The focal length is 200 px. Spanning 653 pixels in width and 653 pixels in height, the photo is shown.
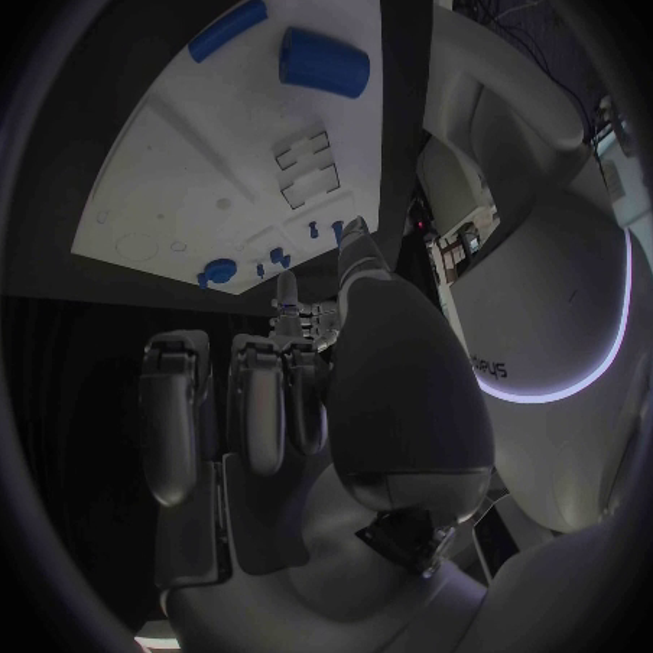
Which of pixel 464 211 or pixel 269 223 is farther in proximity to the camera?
pixel 464 211

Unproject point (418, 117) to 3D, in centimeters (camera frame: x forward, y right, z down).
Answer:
(15.7, 10.7, -18.9)

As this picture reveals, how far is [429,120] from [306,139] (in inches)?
11.86

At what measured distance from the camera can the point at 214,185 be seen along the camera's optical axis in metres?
0.161

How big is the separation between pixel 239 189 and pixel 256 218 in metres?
0.064

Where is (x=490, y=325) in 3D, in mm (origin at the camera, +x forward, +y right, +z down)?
(182, 193, 1)

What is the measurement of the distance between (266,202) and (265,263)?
15.6 cm

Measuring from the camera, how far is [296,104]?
0.123 meters

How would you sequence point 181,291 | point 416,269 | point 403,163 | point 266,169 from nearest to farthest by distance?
point 266,169 < point 403,163 < point 181,291 < point 416,269

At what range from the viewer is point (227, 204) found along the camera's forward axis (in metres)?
0.192

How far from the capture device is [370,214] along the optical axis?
0.327 meters

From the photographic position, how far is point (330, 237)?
0.358m

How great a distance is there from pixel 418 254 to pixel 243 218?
4.857 feet

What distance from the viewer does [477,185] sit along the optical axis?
31.03 inches

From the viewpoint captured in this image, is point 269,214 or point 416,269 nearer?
point 269,214

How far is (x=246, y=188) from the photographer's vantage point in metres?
0.190

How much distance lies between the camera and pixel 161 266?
23.5 cm

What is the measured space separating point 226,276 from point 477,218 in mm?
1328

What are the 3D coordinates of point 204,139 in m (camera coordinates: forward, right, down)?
(0.117, -0.106, -0.130)

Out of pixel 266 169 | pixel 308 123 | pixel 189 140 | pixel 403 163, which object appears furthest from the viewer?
pixel 403 163

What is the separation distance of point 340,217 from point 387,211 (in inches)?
4.11

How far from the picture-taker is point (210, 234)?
0.228 m

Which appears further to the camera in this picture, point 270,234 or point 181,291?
point 181,291
